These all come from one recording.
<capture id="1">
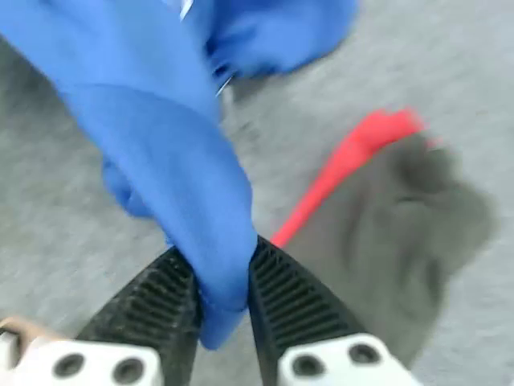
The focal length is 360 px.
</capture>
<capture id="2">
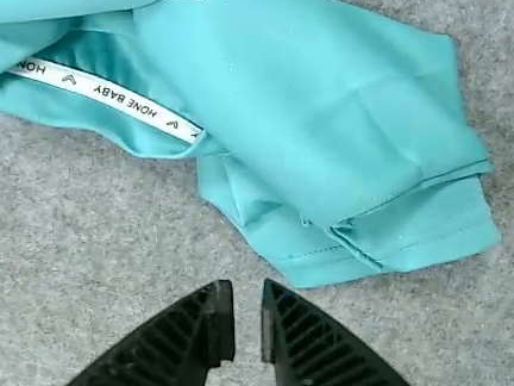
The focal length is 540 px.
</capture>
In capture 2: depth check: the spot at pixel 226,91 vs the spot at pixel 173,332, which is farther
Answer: The spot at pixel 226,91 is the farther one.
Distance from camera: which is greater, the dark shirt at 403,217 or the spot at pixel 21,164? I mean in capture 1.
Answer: The dark shirt at 403,217 is deeper.
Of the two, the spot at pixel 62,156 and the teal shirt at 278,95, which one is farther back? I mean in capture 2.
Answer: The spot at pixel 62,156 is farther.
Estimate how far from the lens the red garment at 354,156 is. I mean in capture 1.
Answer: Its depth is about 31.2 cm.
